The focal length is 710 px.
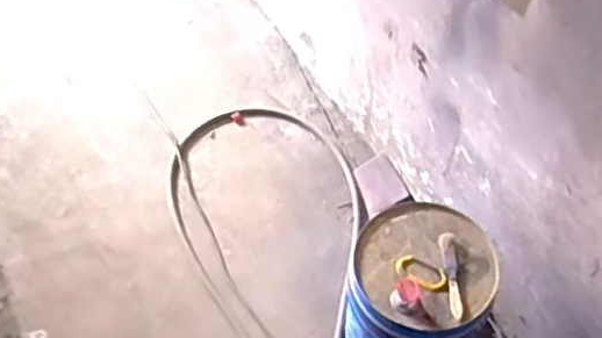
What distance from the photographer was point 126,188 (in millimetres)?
1792

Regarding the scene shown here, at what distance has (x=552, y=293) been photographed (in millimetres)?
1334

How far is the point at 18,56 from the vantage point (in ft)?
7.00

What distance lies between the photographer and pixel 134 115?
1920 millimetres

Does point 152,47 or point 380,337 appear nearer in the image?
point 380,337

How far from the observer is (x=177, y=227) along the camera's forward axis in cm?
171.7

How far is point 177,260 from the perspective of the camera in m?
1.66

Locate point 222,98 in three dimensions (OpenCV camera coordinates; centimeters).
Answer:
(-22.5, -20.3, 204.8)

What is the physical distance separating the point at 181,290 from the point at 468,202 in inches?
26.46

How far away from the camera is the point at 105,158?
72.79 inches

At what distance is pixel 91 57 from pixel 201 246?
79.8 centimetres

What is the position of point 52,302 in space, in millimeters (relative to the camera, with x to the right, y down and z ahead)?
(-555, 300, 1597)

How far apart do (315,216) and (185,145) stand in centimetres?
41.6

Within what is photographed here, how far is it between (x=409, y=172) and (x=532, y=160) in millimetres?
519

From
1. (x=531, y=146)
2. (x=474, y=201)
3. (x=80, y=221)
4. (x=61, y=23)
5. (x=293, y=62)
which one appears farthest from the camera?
(x=61, y=23)

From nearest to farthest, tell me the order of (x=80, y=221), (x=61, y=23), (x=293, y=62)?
(x=80, y=221) → (x=293, y=62) → (x=61, y=23)

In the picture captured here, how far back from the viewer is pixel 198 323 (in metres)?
1.57

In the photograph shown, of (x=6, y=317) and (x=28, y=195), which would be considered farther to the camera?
(x=28, y=195)

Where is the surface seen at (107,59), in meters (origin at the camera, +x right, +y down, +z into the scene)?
(-0.581, -0.328, 2.159)

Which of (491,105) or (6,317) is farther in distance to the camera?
(6,317)

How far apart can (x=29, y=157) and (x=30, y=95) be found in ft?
0.68

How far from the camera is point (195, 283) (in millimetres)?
1627

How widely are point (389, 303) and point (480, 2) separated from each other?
531 mm
